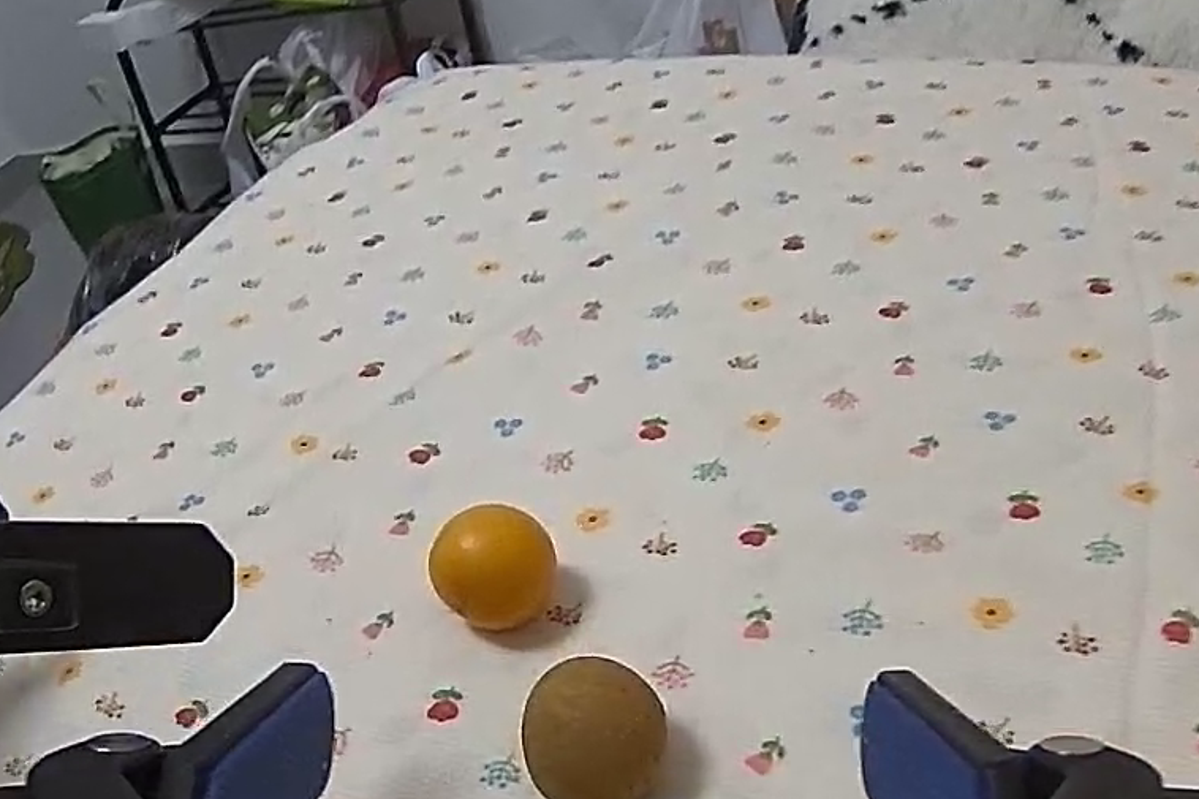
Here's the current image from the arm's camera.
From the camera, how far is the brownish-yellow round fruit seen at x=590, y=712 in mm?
189 mm
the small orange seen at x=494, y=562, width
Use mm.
24 mm
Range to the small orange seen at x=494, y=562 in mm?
227 mm
